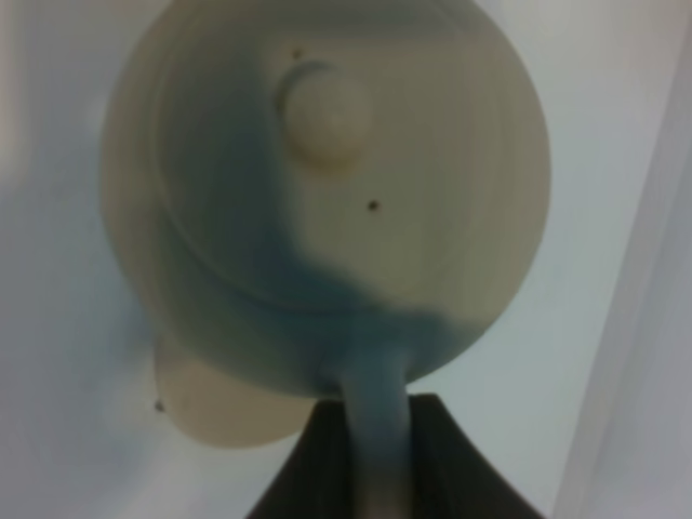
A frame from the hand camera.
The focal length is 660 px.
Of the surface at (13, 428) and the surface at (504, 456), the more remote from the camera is the surface at (504, 456).
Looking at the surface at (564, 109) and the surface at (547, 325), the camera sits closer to the surface at (564, 109).
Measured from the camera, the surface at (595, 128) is 378 mm away.
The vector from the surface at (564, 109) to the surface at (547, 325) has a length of 147 mm.
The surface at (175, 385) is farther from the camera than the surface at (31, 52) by 68 mm.
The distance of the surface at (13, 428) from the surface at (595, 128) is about 324 mm.
